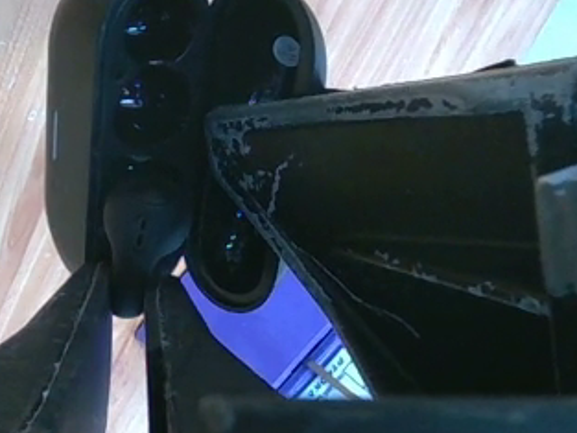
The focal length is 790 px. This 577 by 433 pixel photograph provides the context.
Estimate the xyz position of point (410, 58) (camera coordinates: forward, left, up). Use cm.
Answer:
(44.3, -6.4, 8.6)

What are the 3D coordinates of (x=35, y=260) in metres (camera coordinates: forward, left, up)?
(0.275, 0.091, -0.016)

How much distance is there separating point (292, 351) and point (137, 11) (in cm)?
24.6

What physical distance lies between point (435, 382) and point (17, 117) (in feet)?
0.529

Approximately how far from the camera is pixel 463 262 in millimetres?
102

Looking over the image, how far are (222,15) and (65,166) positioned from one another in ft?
0.132

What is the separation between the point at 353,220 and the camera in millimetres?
119

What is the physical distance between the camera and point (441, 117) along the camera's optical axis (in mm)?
97

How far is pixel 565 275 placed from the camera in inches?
2.49

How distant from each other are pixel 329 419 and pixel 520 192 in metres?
0.061

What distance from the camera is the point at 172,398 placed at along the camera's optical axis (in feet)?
0.277

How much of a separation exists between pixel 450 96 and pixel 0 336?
0.777ft

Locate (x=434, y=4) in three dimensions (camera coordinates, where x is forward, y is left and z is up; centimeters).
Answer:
(42.8, -7.4, 11.1)

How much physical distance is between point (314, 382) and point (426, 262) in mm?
270

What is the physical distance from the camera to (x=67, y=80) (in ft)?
0.448

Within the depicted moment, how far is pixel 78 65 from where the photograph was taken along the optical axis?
0.436 feet

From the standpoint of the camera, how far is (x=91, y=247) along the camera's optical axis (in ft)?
0.478

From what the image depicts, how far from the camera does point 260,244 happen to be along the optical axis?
0.153m
